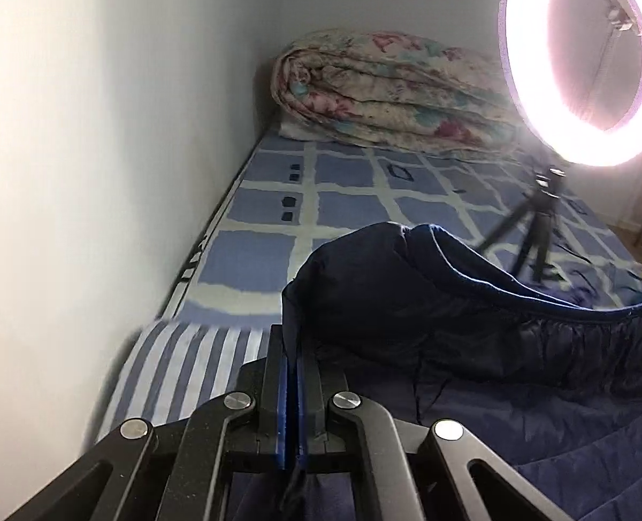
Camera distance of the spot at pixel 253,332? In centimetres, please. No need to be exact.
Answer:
The spot at pixel 253,332 appears at a camera distance of 31 centimetres.
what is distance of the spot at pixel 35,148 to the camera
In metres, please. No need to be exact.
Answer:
The spot at pixel 35,148 has a depth from the camera of 0.14 metres.
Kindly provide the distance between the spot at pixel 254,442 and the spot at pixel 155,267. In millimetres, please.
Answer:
Measured point to point, the spot at pixel 254,442 and the spot at pixel 155,267 are 337 millimetres apart.
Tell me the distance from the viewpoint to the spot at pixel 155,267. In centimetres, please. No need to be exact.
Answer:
The depth of the spot at pixel 155,267 is 35 centimetres.
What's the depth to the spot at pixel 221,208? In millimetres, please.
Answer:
The estimated depth of the spot at pixel 221,208 from the camera is 546 millimetres.
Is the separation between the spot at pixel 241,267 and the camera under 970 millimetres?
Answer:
Yes
